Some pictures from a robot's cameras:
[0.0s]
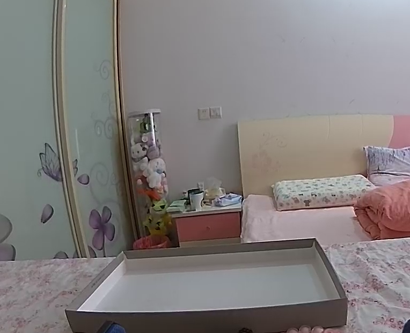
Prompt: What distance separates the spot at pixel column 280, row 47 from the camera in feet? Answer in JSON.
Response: {"answer_ft": 7.7}

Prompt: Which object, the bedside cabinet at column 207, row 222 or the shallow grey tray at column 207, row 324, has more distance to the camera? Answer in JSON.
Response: {"answer": "bedside cabinet"}

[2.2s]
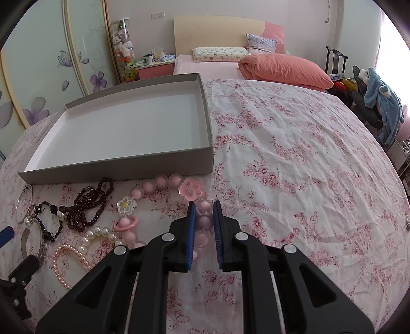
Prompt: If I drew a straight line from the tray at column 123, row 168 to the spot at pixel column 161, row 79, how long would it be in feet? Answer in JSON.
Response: {"answer_ft": 0.7}

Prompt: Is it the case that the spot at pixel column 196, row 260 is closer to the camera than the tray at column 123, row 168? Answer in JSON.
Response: {"answer": true}

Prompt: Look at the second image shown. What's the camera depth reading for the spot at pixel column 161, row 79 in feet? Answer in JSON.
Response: {"answer_ft": 0.8}

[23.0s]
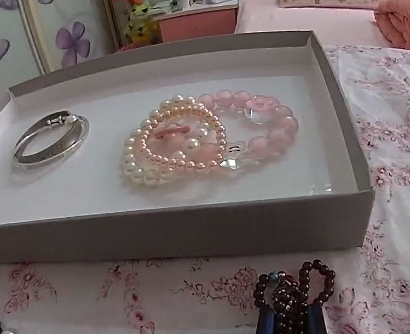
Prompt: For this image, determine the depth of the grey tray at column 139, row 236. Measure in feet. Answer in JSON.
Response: {"answer_ft": 0.5}

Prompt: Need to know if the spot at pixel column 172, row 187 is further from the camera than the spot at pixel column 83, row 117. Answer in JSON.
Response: {"answer": false}

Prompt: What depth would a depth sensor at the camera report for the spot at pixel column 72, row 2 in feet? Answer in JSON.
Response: {"answer_ft": 5.5}

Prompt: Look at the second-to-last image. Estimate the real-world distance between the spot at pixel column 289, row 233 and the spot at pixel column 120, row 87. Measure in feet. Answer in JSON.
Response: {"answer_ft": 1.2}

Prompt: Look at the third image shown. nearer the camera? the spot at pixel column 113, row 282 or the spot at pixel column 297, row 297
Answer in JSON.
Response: {"answer": "spot at pixel column 297, row 297"}

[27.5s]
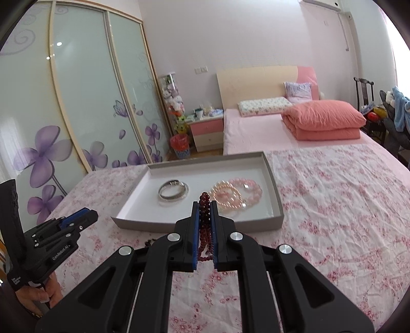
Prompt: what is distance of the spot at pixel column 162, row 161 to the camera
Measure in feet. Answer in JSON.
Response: {"answer_ft": 6.9}

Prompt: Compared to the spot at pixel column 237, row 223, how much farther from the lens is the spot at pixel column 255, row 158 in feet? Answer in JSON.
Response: {"answer_ft": 0.5}

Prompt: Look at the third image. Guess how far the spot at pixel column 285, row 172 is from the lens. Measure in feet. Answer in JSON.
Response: {"answer_ft": 0.6}

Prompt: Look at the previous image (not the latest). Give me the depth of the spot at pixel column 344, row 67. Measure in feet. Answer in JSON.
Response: {"answer_ft": 0.9}

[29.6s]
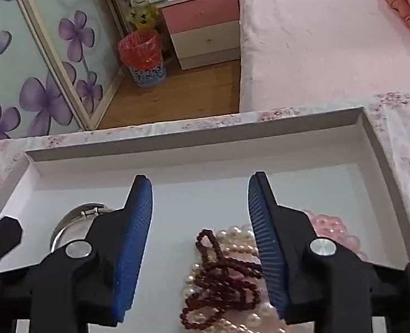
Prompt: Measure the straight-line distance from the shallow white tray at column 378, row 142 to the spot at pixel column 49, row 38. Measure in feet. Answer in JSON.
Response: {"answer_ft": 5.2}

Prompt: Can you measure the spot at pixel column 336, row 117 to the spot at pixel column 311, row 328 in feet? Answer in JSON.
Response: {"answer_ft": 0.5}

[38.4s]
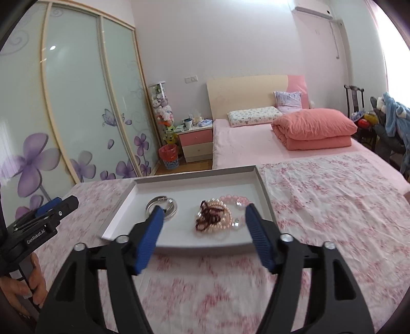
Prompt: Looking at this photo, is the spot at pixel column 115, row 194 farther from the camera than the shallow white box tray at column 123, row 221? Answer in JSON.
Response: {"answer": true}

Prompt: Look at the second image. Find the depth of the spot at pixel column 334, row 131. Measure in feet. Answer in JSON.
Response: {"answer_ft": 0.7}

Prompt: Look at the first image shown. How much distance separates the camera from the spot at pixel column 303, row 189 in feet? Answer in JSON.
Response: {"answer_ft": 6.6}

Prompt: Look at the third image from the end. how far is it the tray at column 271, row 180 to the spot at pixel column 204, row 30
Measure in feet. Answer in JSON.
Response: {"answer_ft": 7.6}

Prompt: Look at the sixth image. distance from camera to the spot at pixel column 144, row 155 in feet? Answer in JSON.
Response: {"answer_ft": 6.3}

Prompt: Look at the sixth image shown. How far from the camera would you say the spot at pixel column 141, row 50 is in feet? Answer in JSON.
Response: {"answer_ft": 5.8}

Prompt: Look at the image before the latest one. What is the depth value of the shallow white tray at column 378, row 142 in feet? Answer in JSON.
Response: {"answer_ft": 0.7}

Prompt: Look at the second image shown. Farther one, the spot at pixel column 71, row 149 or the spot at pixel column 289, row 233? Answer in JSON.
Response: {"answer": "spot at pixel column 71, row 149"}

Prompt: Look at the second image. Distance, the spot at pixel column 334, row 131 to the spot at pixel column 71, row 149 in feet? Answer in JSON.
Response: {"answer_ft": 1.4}

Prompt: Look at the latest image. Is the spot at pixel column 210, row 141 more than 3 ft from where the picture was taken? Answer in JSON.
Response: {"answer": true}

